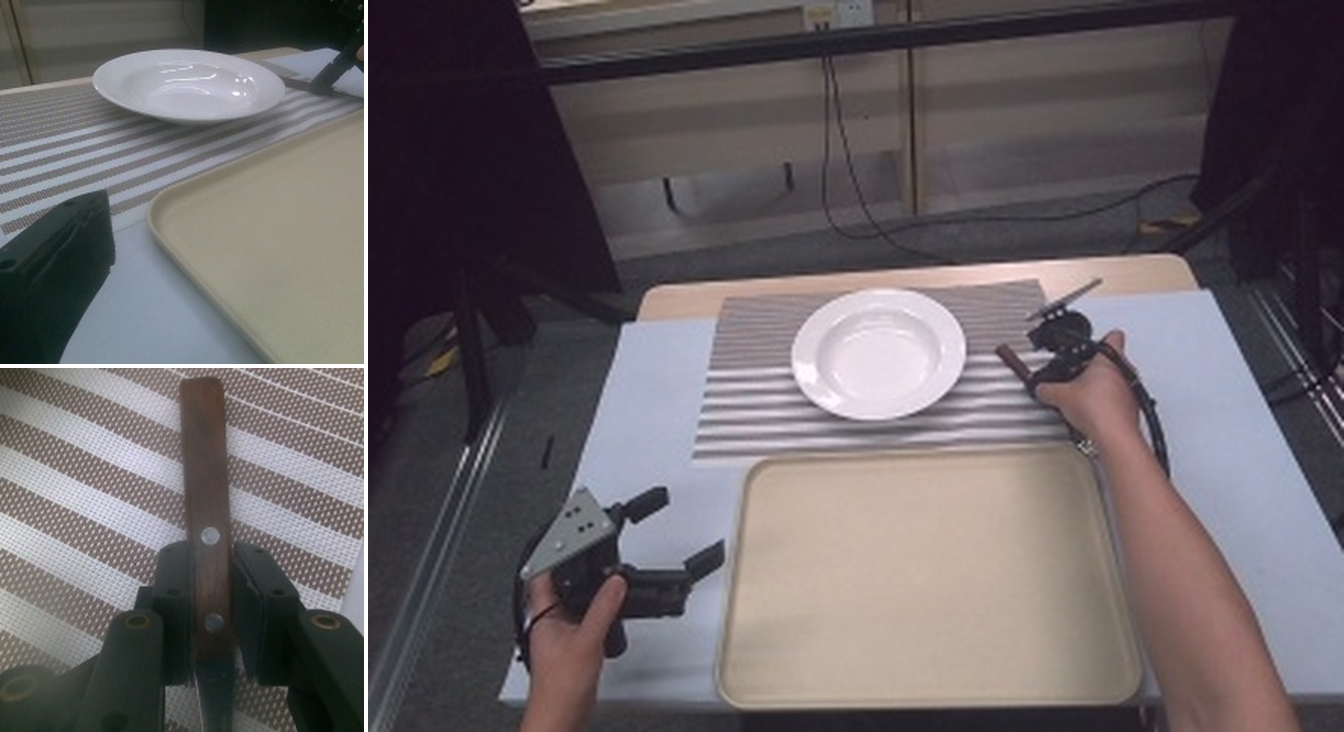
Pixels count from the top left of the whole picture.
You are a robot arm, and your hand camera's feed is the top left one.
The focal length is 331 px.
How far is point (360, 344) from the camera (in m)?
0.171
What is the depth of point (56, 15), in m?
1.302
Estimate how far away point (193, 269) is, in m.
0.190
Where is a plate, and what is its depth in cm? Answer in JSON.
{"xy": [187, 84], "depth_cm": 42.9}
